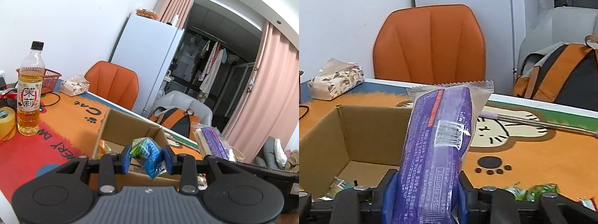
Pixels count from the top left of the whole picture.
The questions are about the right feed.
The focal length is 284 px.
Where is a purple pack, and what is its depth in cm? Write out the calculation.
Pixel: (436, 157)
Opposite edges: (402, 154), (462, 163)
Span in the image = √((462 − 402)² + (163 − 154)²) = 61 px
Real span ≈ 2.9 cm
Distance = focal length × real span ÷ span in the image = 284 × 2.9 ÷ 61 = 13.5 cm
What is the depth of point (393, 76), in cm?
121.9
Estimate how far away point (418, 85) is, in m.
0.751
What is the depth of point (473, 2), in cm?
116.4
